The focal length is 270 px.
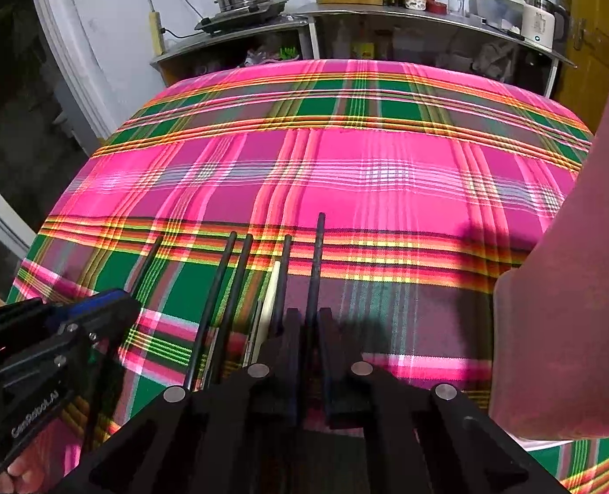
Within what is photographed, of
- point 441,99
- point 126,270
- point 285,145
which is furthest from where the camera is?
point 441,99

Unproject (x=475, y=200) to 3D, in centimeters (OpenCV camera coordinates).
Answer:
(11.4, -3.1, 15.2)

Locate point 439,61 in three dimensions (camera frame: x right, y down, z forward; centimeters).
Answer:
(65.0, -90.5, 96.2)

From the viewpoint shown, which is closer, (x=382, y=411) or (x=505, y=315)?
(x=382, y=411)

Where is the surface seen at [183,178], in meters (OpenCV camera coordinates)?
(-0.103, -0.058, 0.208)

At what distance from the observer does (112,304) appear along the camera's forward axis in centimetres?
12.4

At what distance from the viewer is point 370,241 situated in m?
0.146

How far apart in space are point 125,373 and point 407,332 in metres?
0.157

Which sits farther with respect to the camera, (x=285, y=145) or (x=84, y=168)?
(x=84, y=168)

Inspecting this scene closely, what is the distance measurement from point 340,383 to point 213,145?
0.227 metres

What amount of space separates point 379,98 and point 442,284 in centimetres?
20.9

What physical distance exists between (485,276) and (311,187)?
0.121m

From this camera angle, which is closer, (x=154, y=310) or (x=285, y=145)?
(x=154, y=310)

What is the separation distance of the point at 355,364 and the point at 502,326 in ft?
0.282

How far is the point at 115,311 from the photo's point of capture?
0.124 meters

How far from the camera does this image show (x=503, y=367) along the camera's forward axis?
9.3 cm

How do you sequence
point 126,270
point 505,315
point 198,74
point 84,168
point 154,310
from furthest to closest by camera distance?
point 198,74
point 84,168
point 126,270
point 154,310
point 505,315

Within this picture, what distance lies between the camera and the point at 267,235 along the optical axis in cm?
16.0

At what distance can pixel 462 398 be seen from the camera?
6.2 centimetres

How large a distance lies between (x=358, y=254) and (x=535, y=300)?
0.094 m

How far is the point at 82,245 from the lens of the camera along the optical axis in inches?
7.39

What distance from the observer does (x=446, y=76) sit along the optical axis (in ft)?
0.948

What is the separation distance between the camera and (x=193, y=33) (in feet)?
3.365
